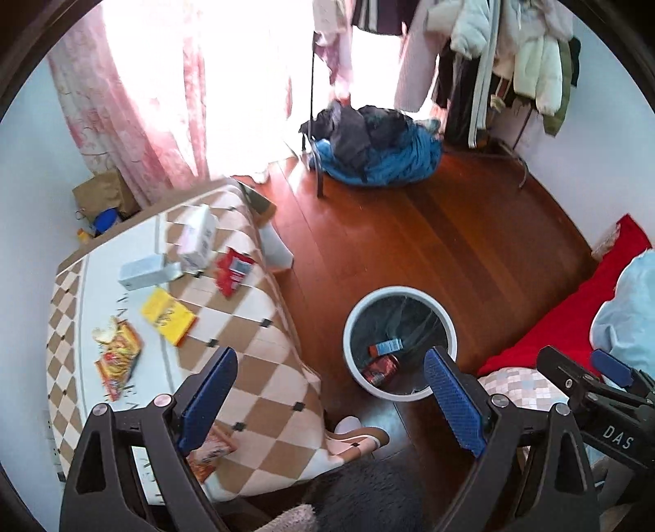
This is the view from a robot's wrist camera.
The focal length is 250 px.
Query: Quick one: depth of the small blue-and-orange box at (x=387, y=348)? Write numbers in words.
Result: Sixty-nine centimetres
Query: Point to a yellow box.
Result: (x=168, y=314)
Query: Locate the wooden floor with one point.
Result: (x=450, y=245)
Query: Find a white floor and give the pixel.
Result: White floor not found
